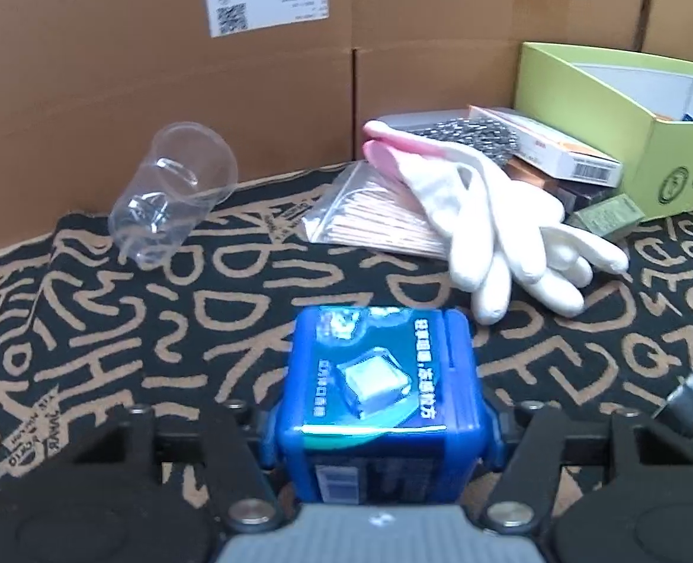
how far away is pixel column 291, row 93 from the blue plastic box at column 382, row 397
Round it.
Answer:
0.26m
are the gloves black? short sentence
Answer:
No, they're mostly white with some pink.
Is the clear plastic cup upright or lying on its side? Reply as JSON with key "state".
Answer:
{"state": "on its side"}
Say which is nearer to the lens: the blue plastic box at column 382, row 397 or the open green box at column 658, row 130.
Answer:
The blue plastic box
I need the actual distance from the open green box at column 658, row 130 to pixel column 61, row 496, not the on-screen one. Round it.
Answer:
0.33m
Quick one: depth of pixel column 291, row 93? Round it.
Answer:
0.30m
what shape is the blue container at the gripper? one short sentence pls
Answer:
It's roughly a cube with rounded edges.
